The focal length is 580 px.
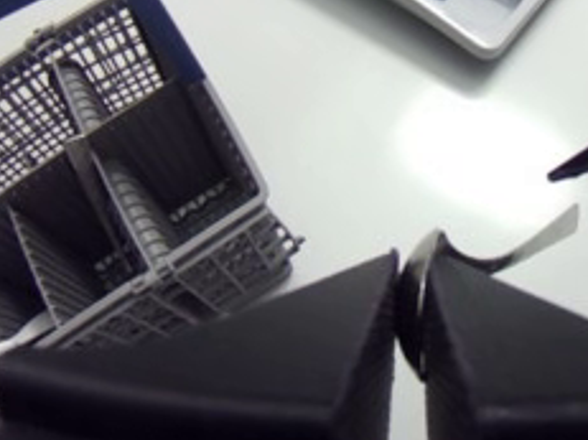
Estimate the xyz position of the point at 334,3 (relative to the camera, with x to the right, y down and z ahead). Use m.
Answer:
(0.027, -0.159, 0.405)

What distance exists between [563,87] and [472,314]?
0.349 metres

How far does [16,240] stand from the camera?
10.72 inches

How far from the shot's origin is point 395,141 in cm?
36.0

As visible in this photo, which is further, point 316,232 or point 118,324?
point 316,232

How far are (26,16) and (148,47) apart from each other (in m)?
0.220

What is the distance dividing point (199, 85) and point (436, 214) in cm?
16.6

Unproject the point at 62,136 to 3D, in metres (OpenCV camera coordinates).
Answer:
(-0.146, -0.046, 0.338)

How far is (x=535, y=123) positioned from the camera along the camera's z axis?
13.84 inches

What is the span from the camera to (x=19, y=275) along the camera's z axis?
297mm

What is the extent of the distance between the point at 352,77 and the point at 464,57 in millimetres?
80

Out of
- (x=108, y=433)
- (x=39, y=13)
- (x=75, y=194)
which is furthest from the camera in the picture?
(x=39, y=13)

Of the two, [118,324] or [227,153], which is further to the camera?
[227,153]

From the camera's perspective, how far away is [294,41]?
396 mm

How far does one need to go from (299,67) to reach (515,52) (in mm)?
154

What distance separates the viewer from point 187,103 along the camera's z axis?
26.6 cm

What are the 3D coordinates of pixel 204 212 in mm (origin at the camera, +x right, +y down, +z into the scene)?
(-53, -4, 344)

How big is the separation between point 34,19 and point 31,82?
0.193m

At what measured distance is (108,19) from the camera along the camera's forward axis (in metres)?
0.286

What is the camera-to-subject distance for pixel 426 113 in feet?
1.194

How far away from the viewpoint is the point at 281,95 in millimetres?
382

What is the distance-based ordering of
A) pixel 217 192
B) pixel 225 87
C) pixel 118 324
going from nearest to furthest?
pixel 118 324 < pixel 217 192 < pixel 225 87
